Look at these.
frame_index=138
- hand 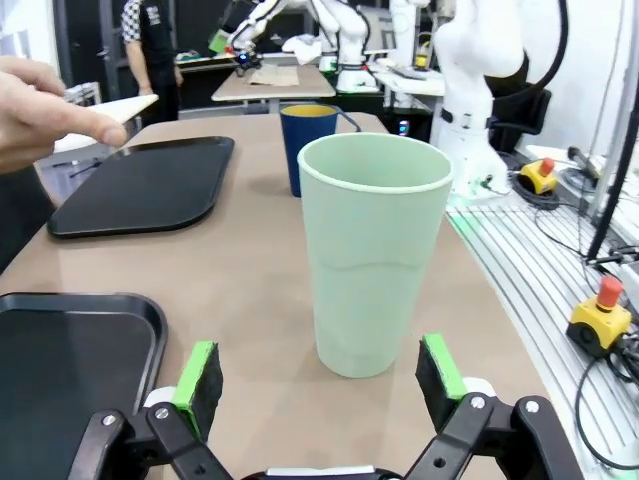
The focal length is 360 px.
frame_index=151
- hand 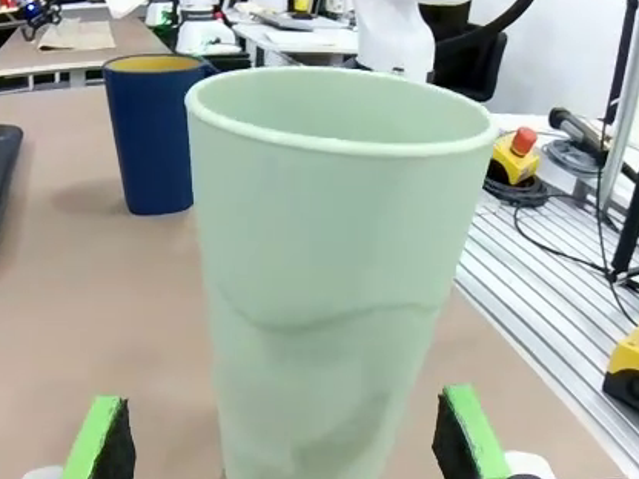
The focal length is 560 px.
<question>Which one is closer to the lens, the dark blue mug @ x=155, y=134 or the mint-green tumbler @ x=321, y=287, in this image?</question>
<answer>The mint-green tumbler</answer>
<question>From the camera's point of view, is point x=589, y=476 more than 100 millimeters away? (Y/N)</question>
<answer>Y</answer>
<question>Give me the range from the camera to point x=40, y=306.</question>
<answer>304 millimeters</answer>
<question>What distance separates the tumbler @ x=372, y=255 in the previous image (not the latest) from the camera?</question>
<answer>182 millimeters</answer>
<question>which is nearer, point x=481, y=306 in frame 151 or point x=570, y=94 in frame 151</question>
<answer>Point x=481, y=306 in frame 151</answer>
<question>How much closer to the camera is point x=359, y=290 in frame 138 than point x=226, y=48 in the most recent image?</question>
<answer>1710 millimeters</answer>
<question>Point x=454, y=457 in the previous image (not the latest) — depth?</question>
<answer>72 millimeters</answer>
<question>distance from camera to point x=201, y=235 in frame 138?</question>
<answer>413 millimeters</answer>
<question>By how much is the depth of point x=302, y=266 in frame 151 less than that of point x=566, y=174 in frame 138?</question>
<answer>678 millimeters</answer>
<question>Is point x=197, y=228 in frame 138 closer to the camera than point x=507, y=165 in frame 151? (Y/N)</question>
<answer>Y</answer>
